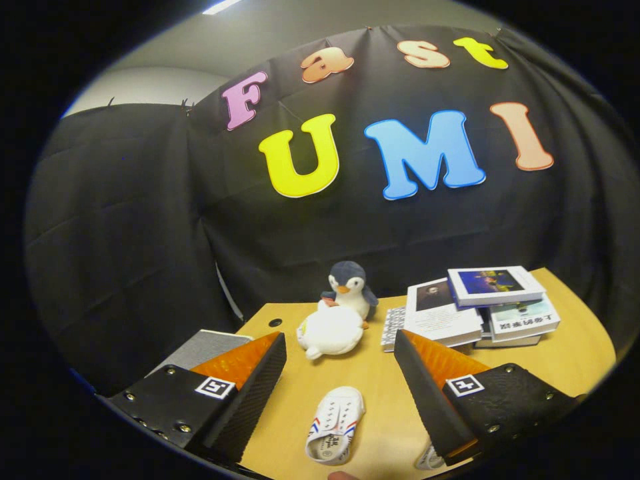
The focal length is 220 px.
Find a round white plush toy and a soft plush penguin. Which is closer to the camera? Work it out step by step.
Round white plush toy: at (331, 331), depth: about 49.7 cm
Soft plush penguin: at (351, 295), depth: about 59.5 cm
Compare the depths: 49.7 < 59.5
Closer to the camera: round white plush toy
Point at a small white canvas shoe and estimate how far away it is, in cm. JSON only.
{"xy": [339, 412], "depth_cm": 28.1}
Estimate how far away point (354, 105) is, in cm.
59.9
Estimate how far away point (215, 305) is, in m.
1.026
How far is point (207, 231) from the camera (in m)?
1.036
